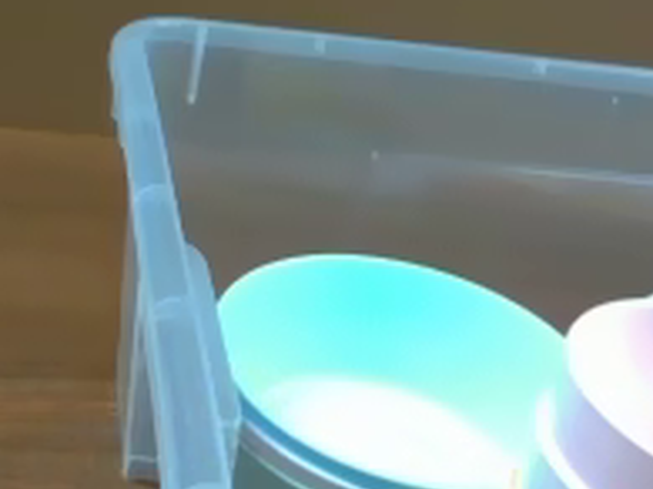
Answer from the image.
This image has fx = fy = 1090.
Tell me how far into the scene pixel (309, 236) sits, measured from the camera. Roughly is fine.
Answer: 0.42 m
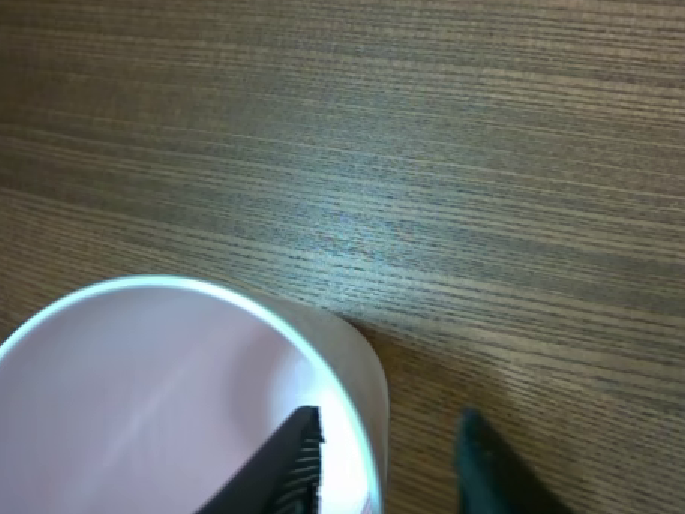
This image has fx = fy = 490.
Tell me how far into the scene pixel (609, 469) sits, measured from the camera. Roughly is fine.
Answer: 0.13 m
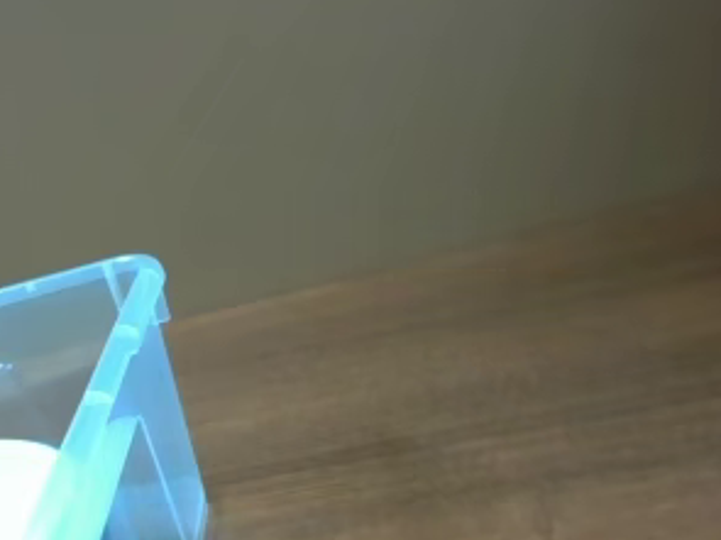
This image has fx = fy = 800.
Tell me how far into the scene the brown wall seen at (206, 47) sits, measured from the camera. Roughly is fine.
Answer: 0.55 m
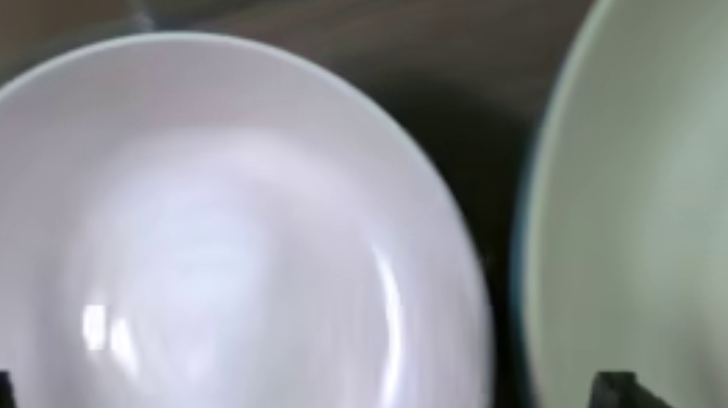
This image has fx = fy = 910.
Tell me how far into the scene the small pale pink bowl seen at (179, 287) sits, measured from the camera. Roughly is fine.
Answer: 0.21 m
